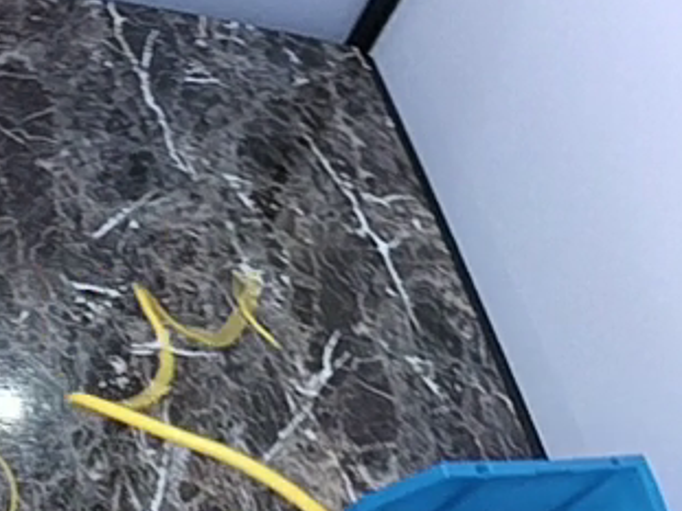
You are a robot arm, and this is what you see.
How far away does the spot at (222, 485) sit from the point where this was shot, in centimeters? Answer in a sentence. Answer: The spot at (222, 485) lies at roughly 52.9 cm from the camera.
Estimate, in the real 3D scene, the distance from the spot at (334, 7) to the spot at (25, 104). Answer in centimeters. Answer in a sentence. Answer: The distance separating the spot at (334, 7) and the spot at (25, 104) is roughly 49.5 cm.
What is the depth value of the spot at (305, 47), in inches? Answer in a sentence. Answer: The spot at (305, 47) sits 37.5 in from the camera.
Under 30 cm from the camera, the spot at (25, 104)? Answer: no
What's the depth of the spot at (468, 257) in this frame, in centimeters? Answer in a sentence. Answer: Looking through the camera, the spot at (468, 257) is about 83.6 cm away.
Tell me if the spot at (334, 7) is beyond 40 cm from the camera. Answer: yes
